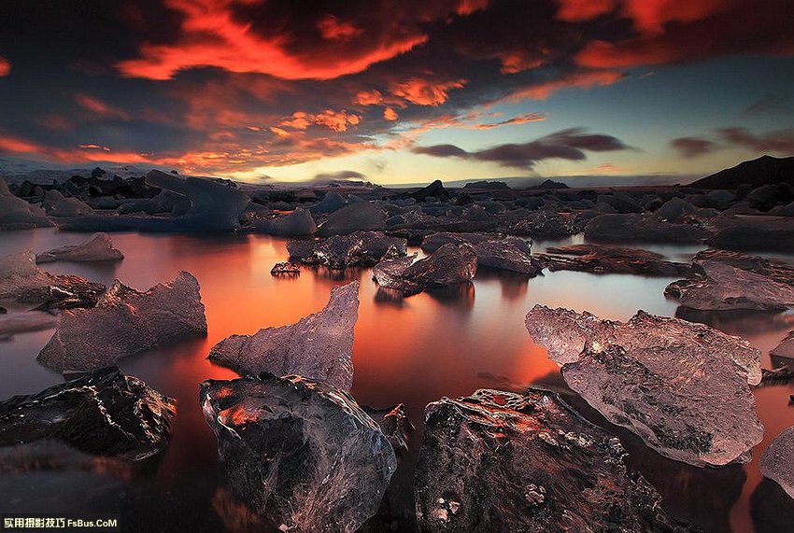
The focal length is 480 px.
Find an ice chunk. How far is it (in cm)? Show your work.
Location: (660, 380)
Edges: (528, 318), (761, 427)
Apparent size = sqrt((761 - 528)^2 + (427 - 318)^2) = 257 px
Actual size: about 108.0 cm
Depth = focal length * actual size / apparent size = 480 * 108.0 / 257 = 201.7 cm
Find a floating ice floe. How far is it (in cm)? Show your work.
Location: (125, 324)
Edges: (39, 354), (200, 300)
Apparent size = sqrt((200 - 39)^2 + (354 - 300)^2) = 170 px
Actual size: about 97.2 cm
Depth = focal length * actual size / apparent size = 480 * 97.2 / 170 = 274.4 cm
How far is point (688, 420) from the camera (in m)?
1.82
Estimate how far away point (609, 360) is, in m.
2.06
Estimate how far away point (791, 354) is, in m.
2.67
